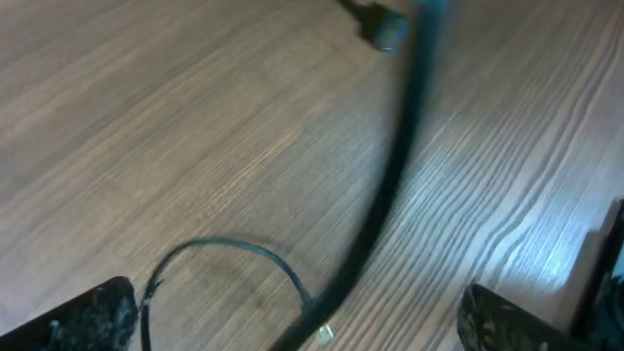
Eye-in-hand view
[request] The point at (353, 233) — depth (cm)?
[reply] Close to 37.8 centimeters.
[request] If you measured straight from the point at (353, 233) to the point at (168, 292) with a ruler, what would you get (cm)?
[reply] Best guess: 18.7 centimeters.
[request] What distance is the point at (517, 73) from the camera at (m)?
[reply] 0.511 meters or so.
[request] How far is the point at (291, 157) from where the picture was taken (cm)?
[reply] 40.0 centimeters from the camera.
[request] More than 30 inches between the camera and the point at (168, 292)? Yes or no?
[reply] No.
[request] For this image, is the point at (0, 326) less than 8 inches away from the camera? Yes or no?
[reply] No.
